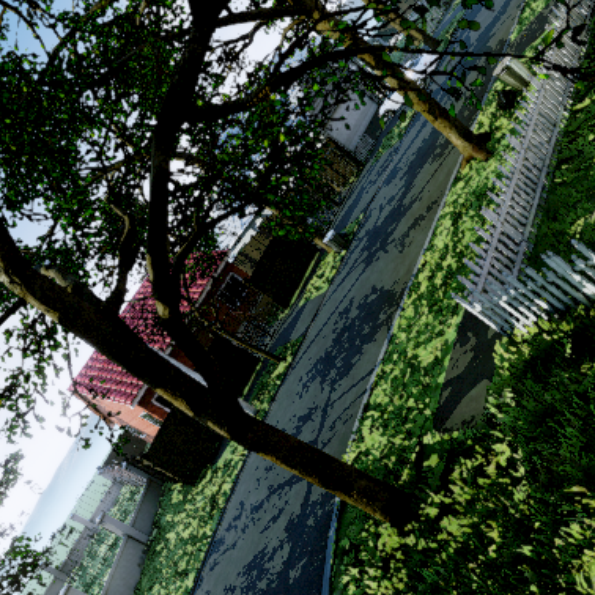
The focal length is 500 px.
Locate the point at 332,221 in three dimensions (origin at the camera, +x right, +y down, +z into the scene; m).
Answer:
(1.90, -4.06, 27.60)

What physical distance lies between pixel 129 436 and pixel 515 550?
3996cm

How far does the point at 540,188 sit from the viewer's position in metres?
9.89

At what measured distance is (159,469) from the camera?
69.3 feet

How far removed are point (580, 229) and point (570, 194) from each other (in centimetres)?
119

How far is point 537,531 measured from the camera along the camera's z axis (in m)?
5.60

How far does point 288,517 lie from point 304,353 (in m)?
7.49

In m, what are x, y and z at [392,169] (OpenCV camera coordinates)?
(4.34, -5.81, 23.53)

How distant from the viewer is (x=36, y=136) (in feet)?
28.5

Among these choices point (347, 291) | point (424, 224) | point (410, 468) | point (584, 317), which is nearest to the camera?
point (584, 317)

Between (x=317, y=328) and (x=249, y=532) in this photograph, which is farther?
(x=317, y=328)

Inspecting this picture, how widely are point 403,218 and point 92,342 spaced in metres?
13.5

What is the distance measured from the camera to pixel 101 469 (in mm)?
36341

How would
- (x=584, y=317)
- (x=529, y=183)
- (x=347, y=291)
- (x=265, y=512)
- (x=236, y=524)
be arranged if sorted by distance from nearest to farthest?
(x=584, y=317) < (x=529, y=183) < (x=265, y=512) < (x=236, y=524) < (x=347, y=291)

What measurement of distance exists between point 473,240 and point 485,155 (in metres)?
3.44

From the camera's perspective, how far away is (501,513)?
6.23 meters

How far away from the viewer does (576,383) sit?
21.3ft

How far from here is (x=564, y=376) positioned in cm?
630

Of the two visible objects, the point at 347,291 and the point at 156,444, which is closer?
the point at 347,291

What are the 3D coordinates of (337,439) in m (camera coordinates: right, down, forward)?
(0.94, 3.38, 11.74)

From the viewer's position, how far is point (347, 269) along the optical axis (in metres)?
20.1

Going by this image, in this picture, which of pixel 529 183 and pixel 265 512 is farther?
pixel 265 512

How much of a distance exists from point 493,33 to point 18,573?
42.8 meters
